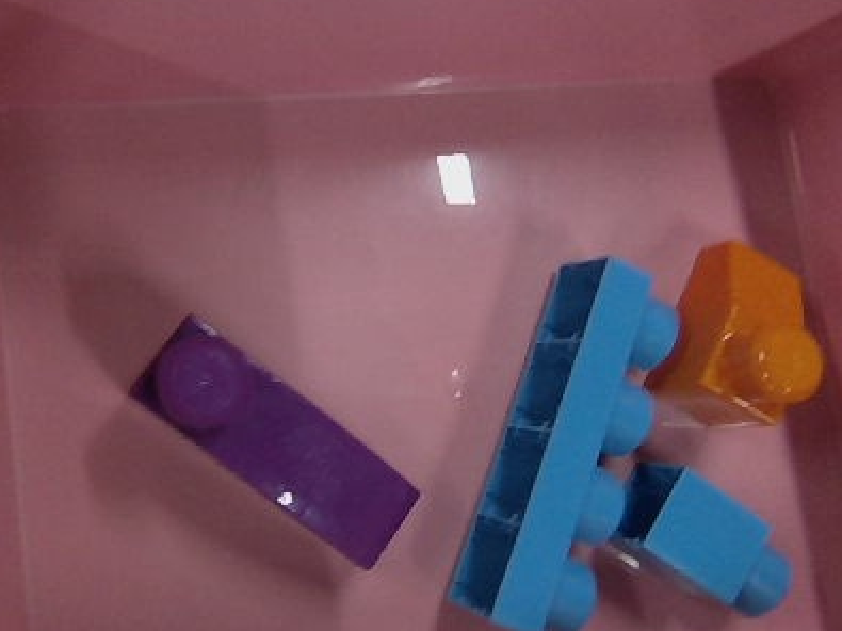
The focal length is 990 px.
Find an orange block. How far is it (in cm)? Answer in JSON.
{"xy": [747, 359], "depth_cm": 31.9}
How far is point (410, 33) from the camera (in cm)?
32.0
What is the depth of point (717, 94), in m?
0.394
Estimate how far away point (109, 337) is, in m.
0.332
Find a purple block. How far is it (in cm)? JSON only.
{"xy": [201, 382], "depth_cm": 27.7}
